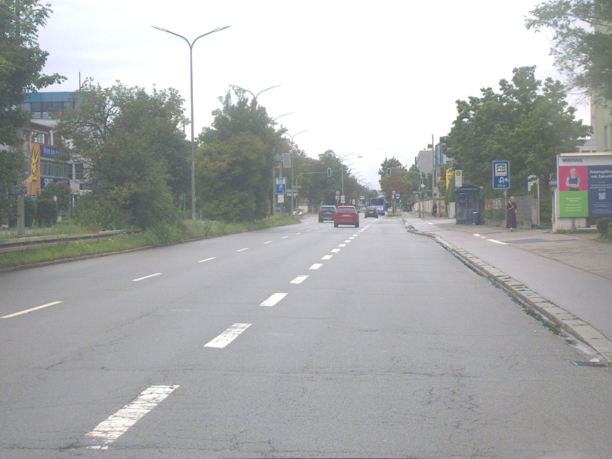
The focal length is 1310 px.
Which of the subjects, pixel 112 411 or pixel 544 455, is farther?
pixel 112 411

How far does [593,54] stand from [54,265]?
19.9 metres

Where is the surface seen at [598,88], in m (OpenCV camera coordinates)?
(9.63, -4.61, 42.97)

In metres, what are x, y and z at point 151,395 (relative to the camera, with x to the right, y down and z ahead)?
(-1.24, 1.33, 10.53)

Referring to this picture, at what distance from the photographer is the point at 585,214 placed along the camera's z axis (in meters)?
55.6

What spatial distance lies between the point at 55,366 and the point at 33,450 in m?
4.11

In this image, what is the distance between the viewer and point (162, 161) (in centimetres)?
4681

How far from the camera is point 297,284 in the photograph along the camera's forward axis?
25822 millimetres

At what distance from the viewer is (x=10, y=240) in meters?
34.9

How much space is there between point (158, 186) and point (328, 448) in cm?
3806

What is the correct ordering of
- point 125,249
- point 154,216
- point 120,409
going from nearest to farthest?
point 120,409
point 125,249
point 154,216

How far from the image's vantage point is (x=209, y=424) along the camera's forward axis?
9.08 metres

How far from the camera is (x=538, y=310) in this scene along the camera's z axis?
20.4 meters

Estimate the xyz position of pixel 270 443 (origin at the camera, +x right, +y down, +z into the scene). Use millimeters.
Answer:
(-226, 1366, 8416)

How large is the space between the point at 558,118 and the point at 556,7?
86.4ft

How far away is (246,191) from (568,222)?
28398 mm

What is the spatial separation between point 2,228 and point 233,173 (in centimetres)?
4949

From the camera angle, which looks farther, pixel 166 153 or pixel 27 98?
pixel 166 153

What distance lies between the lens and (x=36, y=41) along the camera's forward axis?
2749 centimetres

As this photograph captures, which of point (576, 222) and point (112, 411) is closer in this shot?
point (112, 411)

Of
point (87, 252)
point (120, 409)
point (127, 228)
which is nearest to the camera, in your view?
point (120, 409)

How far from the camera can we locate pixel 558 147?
218 ft

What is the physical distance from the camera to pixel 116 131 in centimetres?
4758
